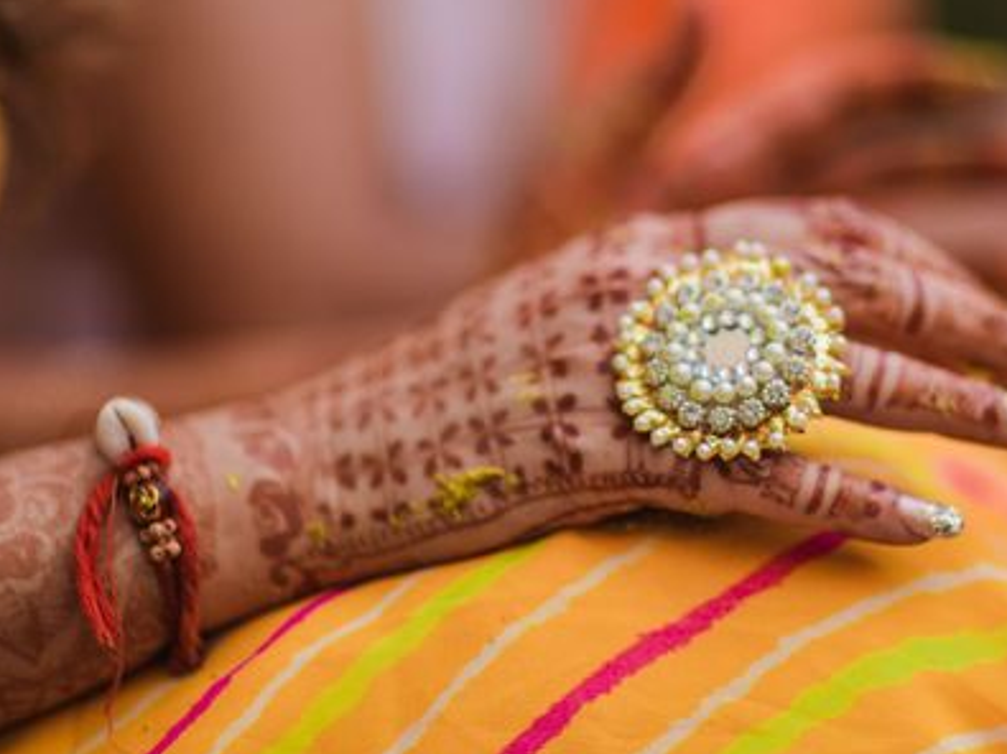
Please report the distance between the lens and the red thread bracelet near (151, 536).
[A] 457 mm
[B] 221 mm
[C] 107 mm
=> [A]
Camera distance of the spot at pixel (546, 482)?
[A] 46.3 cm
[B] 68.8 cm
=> [A]
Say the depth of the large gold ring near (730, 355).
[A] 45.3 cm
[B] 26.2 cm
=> [A]
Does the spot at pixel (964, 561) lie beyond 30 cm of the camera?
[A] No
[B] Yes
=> [B]
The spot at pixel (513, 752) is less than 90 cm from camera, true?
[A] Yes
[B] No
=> [A]
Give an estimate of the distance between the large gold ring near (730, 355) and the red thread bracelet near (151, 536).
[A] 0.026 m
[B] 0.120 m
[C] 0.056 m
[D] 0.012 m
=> [B]
